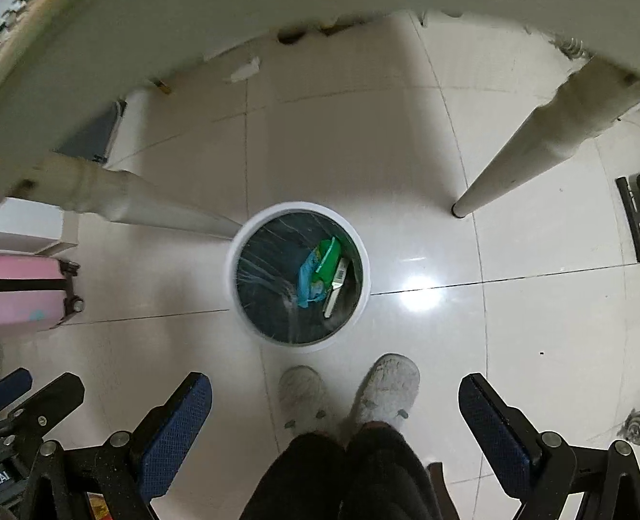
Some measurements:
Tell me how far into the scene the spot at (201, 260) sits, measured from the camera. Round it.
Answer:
79 centimeters
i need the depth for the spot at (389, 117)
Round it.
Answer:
74 centimeters
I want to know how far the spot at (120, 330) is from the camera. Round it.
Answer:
83 centimeters
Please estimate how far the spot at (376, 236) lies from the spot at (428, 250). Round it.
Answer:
13 centimeters
